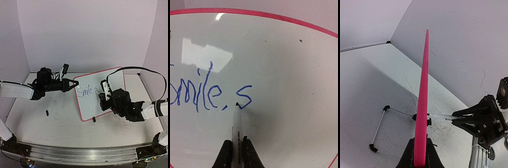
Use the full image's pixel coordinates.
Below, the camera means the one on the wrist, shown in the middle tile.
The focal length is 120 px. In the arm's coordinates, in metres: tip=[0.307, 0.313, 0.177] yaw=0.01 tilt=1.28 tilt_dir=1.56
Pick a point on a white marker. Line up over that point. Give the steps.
White marker: pixel (237, 126)
Where the gripper would land: (239, 144)
Gap right in the image: about -0.001 m
Gap up in the image: about 0.019 m
Image right, in the arm's axes = (cos(yaw), sin(yaw)) = (cos(0.01), sin(0.01)) = (1.000, 0.010)
Image up, in the arm's axes = (-sin(yaw), cos(yaw)) = (-0.010, 1.000)
Move = gap right * image right + gap up * image up = -0.001 * (1.000, 0.010) + 0.019 * (-0.010, 1.000) = (-0.001, 0.019) m
New position = tip + move = (0.307, 0.313) + (-0.001, 0.019) = (0.306, 0.332) m
Length of the move = sqrt((-0.001)^2 + 0.019^2) = 0.019 m
Already lined up (within 0.02 m)? 0.019 < 0.02, so yes
